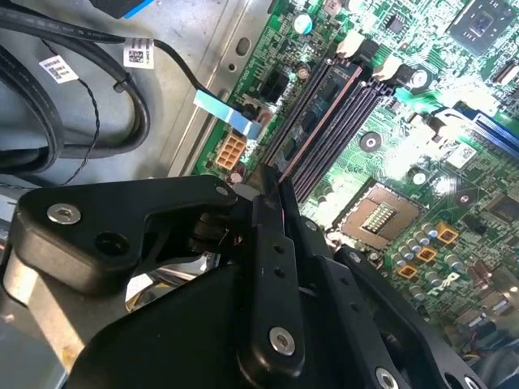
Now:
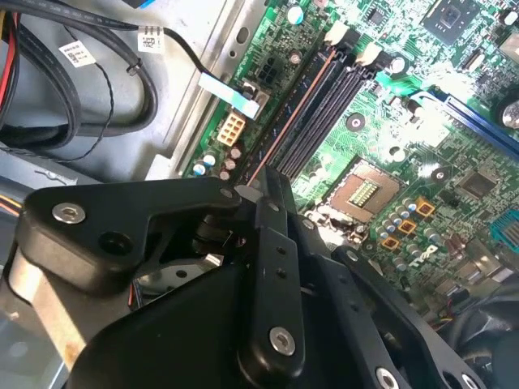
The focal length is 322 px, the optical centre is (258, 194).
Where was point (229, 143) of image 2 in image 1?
[229, 166]
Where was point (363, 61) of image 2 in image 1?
[382, 75]
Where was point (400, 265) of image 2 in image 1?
[418, 295]
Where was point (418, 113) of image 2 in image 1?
[442, 131]
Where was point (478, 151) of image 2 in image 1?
[509, 173]
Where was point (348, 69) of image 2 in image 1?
[363, 84]
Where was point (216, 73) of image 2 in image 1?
[213, 89]
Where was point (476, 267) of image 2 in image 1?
[503, 296]
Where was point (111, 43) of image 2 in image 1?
[95, 57]
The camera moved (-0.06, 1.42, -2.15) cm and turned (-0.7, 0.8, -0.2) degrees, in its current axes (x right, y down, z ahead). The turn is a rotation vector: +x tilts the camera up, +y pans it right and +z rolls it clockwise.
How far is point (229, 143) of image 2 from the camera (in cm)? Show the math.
Same point in image 1: (229, 166)
Lens distortion: small
Corrected for the turn = (229, 166) rotated by (0.7, -0.8, 0.2) degrees = (225, 162)
Shift in y = 162 - 143 = 19 px
Pixels from centre = 162 - 194 = -32 px
Depth = (focal length * move down - pixels from centre * move ahead) / shift = (322 * 1.42 - (-32) * (-2.15)) / 19 = (457.24 - 68.8) / 19 = 388.44 / 19 = 20.4 cm
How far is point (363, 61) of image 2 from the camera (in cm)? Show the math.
Same point in image 1: (382, 75)
Lens distortion: small
Corrected for the turn = (382, 75) rotated by (0.7, -0.8, 0.2) degrees = (378, 72)
Shift in x = 378 - 363 = 15 px
Pixels from centre = 378 - 258 = 120 px
Depth = (focal length * move right - pixels from centre * move ahead) / shift = (322 * (-0.06) - 120 * (-2.15)) / 15 = (-19.32 - (-258)) / 15 = 238.68 / 15 = 15.9 cm
